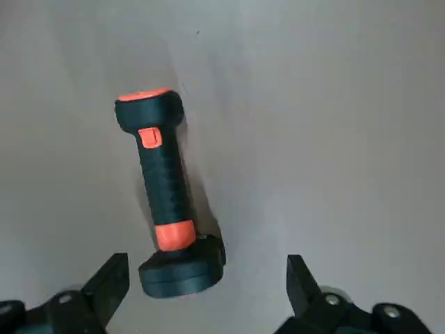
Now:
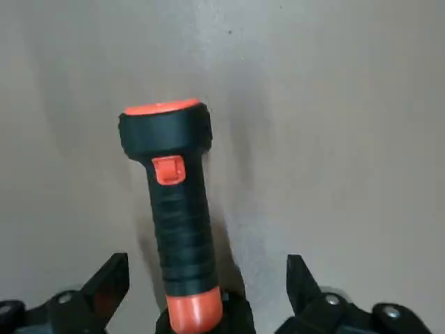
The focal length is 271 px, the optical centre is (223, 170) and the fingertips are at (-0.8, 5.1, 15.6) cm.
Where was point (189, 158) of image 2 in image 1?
[164, 129]
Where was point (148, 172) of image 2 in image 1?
[137, 139]
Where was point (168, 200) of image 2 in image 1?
[151, 158]
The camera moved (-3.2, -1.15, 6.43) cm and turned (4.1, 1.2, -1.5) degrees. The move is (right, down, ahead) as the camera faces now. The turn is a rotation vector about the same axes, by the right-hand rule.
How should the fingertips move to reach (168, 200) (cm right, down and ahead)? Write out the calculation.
Same point in image 1: (151, 158)
Lens distortion: small
With the camera's turn undone = (151, 158) rotated by (-4.1, -1.2, 1.5) degrees = (145, 175)
Shift in y = 175 - 200 = -25 px
Pixels from centre = 175 - 170 = 5 px
Depth = (focal length * move down - pixels from centre * move ahead) / shift = (271 * (-1.15) - 5 * 6.43) / (-25) = (-311.65 - 32.15) / (-25) = -343.8 / (-25) = 13.8 cm
Right of the camera = (x - centre x) * depth / focal length = (168 - 223) * 13.8 / 271 = -2.8 cm
Down from the camera = (y - centre y) * depth / focal length = (200 - 170) * 13.8 / 271 = 1.5 cm
From the fingertips = (right, down, depth) - fingertips = (-2.8, 1.5, 13.8) - (-0.8, 5.1, 15.6) = (-2.0, -3.6, -1.8) cm
Would closing now pinch that exact spot? no
